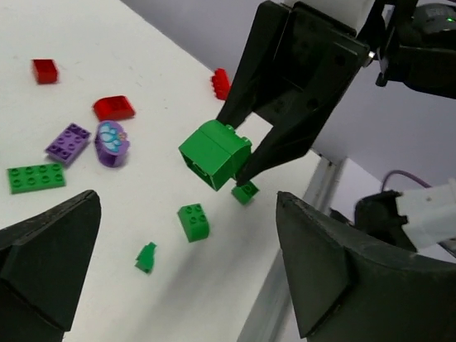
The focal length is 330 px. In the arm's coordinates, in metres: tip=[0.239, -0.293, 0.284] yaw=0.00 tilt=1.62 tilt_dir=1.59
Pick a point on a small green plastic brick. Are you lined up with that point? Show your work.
Small green plastic brick: at (37, 177)
Spot straight below the gripper: (85, 338)
Error right in the image ≈ -0.102 m
Error up in the image ≈ 0.168 m
Image right, in the arm's axes = (cos(yaw), sin(yaw)) = (cos(0.00), sin(0.00)) = (1.000, 0.000)
Image up, in the arm's axes = (-sin(yaw), cos(yaw)) = (0.000, 1.000)
Move = error right × image right + error up × image up = -0.102 × (1.000, 0.000) + 0.168 × (0.000, 1.000) = (-0.102, 0.168) m
Goal = tip + move = (0.239, -0.293) + (-0.102, 0.168) = (0.137, -0.125) m
Length of the move = √((-0.102)² + 0.168²) = 0.197 m
Lined up (within 0.02 m)? 0.197 ≥ 0.02, so no
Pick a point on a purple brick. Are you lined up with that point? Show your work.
Purple brick: at (65, 148)
Spot straight below the gripper: (85, 338)
Error right in the image ≈ -0.082 m
Error up in the image ≈ 0.217 m
Image right, in the arm's axes = (cos(yaw), sin(yaw)) = (cos(0.00), sin(0.00)) = (1.000, 0.000)
Image up, in the arm's axes = (-sin(yaw), cos(yaw)) = (0.000, 1.000)
Move = error right × image right + error up × image up = -0.082 × (1.000, 0.000) + 0.217 × (0.000, 1.000) = (-0.082, 0.217) m
Goal = tip + move = (0.239, -0.293) + (-0.082, 0.217) = (0.157, -0.076) m
Length of the move = √((-0.082)² + 0.217²) = 0.232 m
Lined up (within 0.02 m)? 0.232 ≥ 0.02, so no
